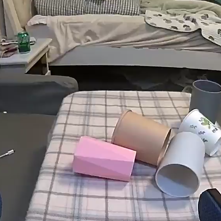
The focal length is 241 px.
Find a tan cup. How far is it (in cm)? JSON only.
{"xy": [141, 137], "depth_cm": 40.3}
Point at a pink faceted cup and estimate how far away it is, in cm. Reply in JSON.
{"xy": [104, 159], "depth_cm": 38.0}
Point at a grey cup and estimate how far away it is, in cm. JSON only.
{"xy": [206, 100], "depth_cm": 47.8}
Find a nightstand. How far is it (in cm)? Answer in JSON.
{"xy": [18, 60], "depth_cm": 115.6}
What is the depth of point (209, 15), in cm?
162.9
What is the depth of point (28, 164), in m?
0.73
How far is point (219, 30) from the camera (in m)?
1.49
